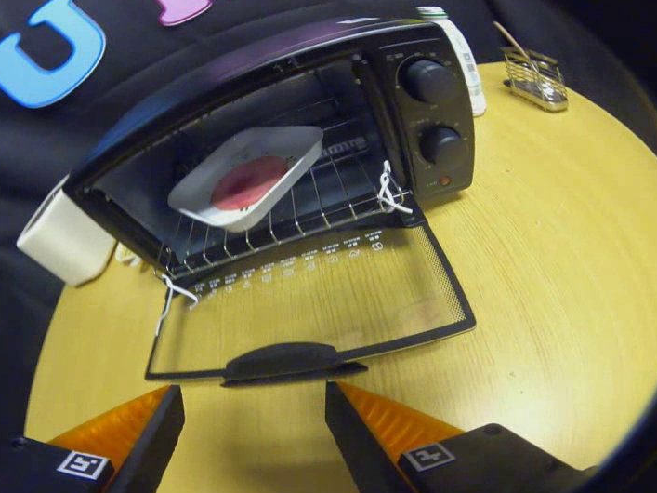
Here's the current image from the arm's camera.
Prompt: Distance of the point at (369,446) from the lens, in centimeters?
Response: 8.6 cm

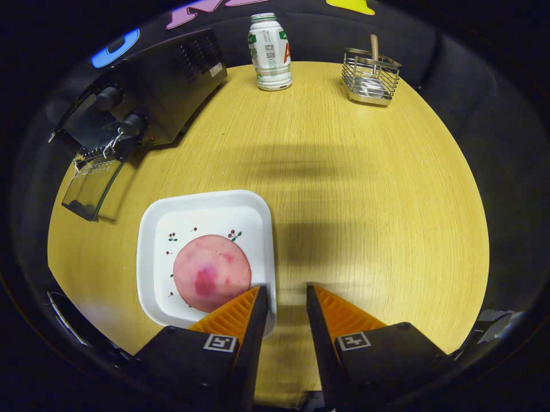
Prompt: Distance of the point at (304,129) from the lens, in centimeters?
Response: 22.2 cm

